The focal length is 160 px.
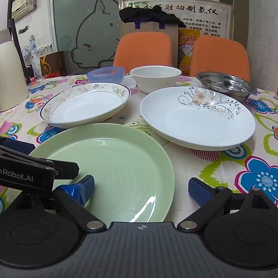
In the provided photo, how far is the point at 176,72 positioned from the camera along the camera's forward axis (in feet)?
1.14

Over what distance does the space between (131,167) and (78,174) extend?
64mm

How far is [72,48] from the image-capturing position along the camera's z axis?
143.6 cm

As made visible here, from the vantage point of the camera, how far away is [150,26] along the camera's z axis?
0.96 m

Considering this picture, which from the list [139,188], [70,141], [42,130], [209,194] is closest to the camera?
[209,194]

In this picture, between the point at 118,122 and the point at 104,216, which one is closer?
the point at 104,216

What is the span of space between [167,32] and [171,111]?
1.01 meters

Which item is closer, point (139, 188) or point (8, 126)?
point (139, 188)

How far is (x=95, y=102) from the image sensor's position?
1.046ft

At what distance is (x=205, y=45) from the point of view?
744 mm

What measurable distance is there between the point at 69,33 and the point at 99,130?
172.4 centimetres

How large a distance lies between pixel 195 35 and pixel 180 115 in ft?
3.76

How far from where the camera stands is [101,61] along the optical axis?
1.47 meters

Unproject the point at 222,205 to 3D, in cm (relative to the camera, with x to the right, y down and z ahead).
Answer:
(4.3, 3.5, 7.0)

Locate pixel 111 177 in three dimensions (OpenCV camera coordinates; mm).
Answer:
(-30, 42, 173)

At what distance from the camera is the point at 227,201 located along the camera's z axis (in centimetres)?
7.5

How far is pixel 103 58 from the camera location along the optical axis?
57.00 inches

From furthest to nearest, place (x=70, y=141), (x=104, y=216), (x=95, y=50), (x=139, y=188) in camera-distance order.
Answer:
(x=95, y=50)
(x=70, y=141)
(x=139, y=188)
(x=104, y=216)

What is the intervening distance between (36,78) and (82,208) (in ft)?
7.69

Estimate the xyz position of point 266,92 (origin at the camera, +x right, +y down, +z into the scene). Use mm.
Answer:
(415, -152, 381)

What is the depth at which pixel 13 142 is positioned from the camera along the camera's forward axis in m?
0.17

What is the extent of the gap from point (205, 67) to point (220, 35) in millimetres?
586
